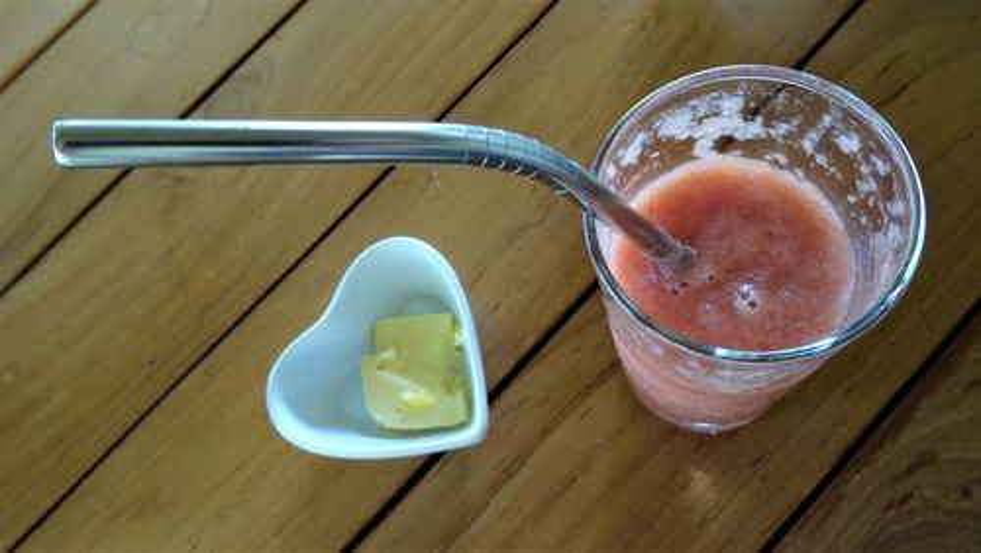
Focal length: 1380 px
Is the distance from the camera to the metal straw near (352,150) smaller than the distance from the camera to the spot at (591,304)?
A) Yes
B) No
A)
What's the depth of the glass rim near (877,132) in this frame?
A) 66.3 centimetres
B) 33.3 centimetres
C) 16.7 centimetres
B)
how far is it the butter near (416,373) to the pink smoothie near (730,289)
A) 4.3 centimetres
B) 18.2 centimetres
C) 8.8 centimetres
C)
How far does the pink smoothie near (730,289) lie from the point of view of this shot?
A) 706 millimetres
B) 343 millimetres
B)
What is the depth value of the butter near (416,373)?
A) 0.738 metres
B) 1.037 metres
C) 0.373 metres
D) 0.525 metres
C)
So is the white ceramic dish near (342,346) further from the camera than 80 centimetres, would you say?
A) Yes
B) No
B)
